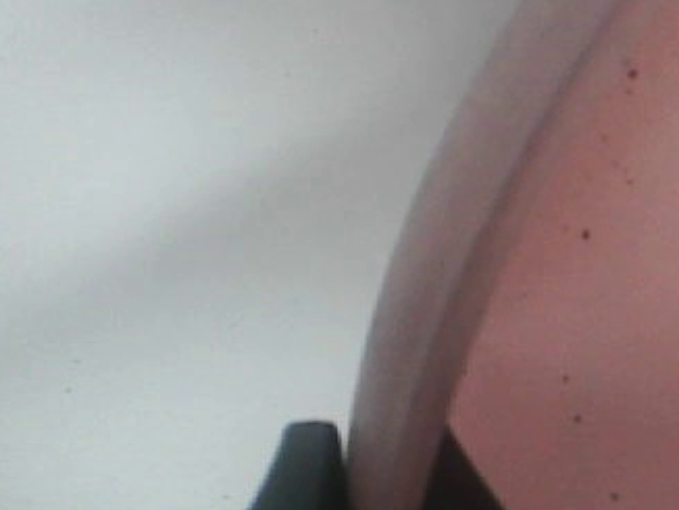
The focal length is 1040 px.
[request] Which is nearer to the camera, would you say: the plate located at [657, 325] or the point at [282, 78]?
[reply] plate located at [657, 325]
